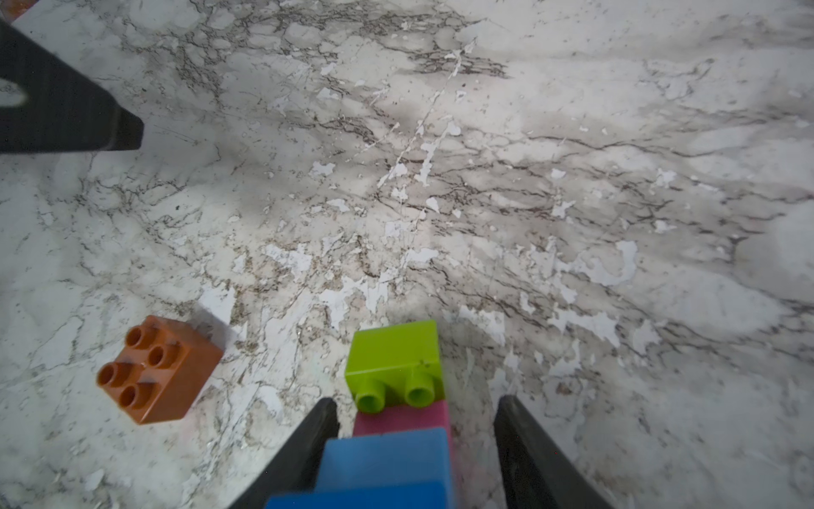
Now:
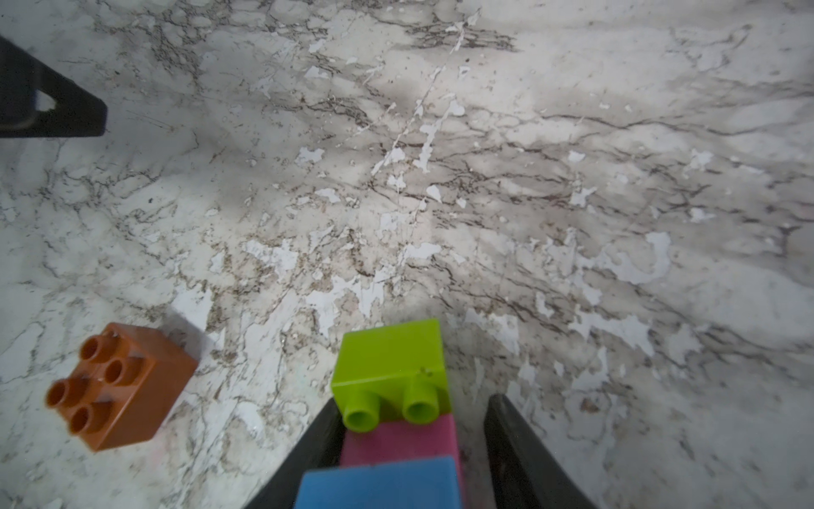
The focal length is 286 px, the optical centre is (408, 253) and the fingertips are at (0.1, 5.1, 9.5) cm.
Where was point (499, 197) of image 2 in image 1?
[490, 208]
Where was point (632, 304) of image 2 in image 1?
[603, 303]
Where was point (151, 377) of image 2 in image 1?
[186, 362]
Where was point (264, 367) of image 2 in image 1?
[282, 355]
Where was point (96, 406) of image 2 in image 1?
[140, 386]
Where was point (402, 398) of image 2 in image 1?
[404, 385]
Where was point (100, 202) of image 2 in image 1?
[131, 209]
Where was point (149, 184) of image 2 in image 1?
[175, 192]
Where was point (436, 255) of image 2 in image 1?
[433, 259]
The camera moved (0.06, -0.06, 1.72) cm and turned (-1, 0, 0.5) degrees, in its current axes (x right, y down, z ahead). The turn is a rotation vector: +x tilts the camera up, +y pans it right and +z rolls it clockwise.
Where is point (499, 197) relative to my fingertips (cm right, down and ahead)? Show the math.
In image 1: (490, 208)
Lens distortion: small
With the camera's turn undone = (490, 208) rotated by (1, 0, -0.5) degrees = (490, 202)
Disparity in x = 490 - 499 = -9 px, too small to triangulate
Depth by eye ~ 12.8 cm
Right of the camera ~ 4.1 cm
Down from the camera ~ -2.3 cm
From the fingertips = (right, down, depth) - fingertips = (4.1, -2.3, 12.8) - (0.1, 5.1, 9.5) = (4.0, -7.4, 3.3) cm
Is that point where the fingertips would close? no
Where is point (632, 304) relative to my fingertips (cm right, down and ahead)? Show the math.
In image 1: (603, 303)
Lens distortion: small
With the camera's turn undone = (603, 303) rotated by (1, 0, -0.5) degrees = (603, 296)
Disparity in x = 603 - 632 = -29 px
Pixels from centre = 603 - 408 = 195 px
Depth = (focal length * move right - pixels from centre * move ahead) / disparity = (286 * 0.06 - 195 * 1.72) / (-29) = (17.16 - 335.4) / (-29) = -318.24 / (-29) = 11.0 cm
Right of the camera = (x - centre x) * depth / focal length = (632 - 408) * 11.0 / 286 = 8.6 cm
Down from the camera = (y - centre y) * depth / focal length = (304 - 253) * 11.0 / 286 = 2.0 cm
From the fingertips = (right, down, depth) - fingertips = (8.6, 2.0, 11.0) - (0.1, 5.1, 9.5) = (8.5, -3.1, 1.5) cm
Is that point where the fingertips would close? no
